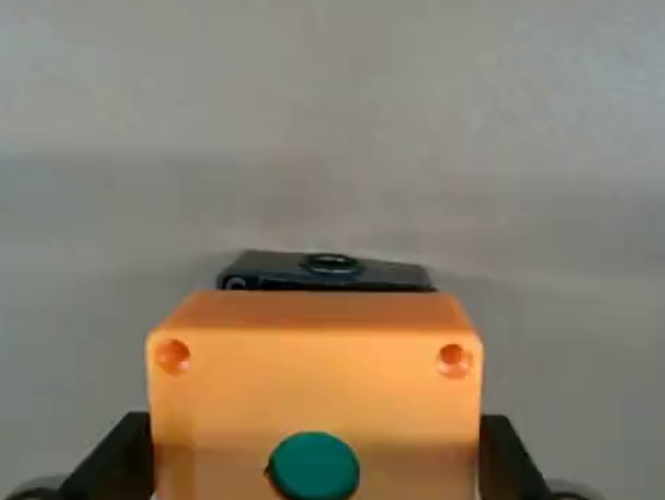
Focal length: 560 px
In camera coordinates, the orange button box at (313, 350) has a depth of 12.7 centimeters.
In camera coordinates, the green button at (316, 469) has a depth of 13.0 centimeters.
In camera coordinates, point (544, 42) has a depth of 18.4 centimeters.
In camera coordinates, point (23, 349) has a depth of 21.4 centimeters.
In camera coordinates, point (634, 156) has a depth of 19.0 centimeters.
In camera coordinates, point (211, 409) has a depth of 13.0 centimeters.
